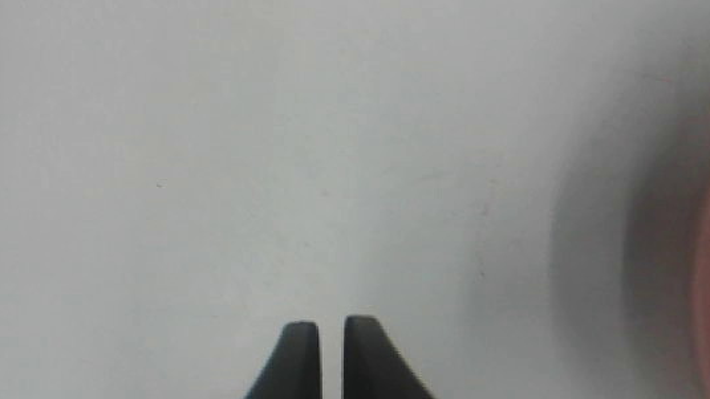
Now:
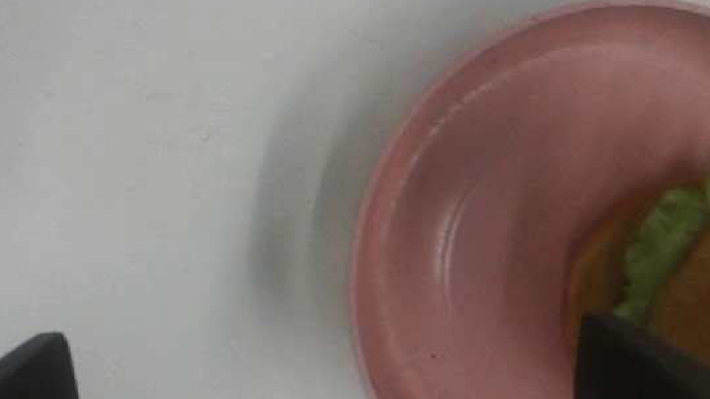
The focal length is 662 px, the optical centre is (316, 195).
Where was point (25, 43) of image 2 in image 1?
[316, 166]
